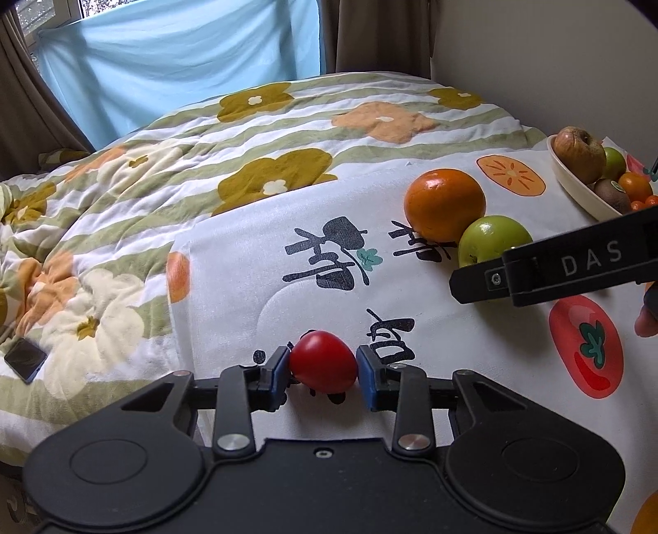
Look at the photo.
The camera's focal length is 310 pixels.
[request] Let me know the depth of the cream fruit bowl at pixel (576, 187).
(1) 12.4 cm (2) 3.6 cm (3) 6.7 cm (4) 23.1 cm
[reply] 4
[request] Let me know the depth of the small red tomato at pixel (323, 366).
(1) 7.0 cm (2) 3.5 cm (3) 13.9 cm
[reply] 3
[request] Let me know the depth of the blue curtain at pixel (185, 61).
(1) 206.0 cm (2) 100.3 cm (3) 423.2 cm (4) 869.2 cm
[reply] 2
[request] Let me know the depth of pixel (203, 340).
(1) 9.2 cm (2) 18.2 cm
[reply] 2
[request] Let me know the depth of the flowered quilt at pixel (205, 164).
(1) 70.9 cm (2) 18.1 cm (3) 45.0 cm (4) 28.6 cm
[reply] 1
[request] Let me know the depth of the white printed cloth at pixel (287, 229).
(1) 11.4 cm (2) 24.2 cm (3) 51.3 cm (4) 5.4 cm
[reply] 2
